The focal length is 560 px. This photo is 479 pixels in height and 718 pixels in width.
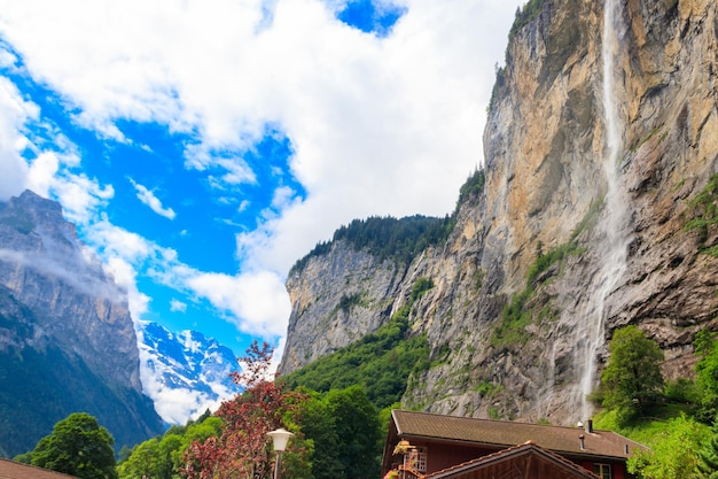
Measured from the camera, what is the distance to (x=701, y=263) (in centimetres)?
4997

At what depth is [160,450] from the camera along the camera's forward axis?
76375mm

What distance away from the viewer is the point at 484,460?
19.1m

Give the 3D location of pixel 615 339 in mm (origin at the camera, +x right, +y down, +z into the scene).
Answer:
(22598, 8796, 49219)

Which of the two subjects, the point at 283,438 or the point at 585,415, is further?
the point at 585,415

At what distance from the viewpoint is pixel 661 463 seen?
83.1 ft

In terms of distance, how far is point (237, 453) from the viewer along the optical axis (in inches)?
825

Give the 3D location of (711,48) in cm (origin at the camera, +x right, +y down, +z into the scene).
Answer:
(3547, -1915, 5616)

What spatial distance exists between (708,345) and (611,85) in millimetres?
43335

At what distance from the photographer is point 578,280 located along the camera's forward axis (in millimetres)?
71375

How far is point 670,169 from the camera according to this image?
60.1m

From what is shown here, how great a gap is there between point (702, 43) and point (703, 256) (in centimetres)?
2406

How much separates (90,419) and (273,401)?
156 ft

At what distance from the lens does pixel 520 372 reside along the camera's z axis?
73.5m

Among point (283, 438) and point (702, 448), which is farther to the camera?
point (702, 448)

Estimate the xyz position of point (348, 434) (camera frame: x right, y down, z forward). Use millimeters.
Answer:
(-1255, 22460, 64312)

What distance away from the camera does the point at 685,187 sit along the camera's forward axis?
185 ft

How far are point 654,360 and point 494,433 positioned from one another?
2213 centimetres

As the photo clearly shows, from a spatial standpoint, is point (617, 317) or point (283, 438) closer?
point (283, 438)

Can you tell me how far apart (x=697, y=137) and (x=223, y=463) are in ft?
183

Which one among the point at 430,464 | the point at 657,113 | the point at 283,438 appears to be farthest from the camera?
the point at 657,113

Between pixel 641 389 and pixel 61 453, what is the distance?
53.9 metres

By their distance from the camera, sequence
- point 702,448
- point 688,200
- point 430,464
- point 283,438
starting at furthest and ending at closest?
point 688,200 > point 430,464 > point 702,448 > point 283,438
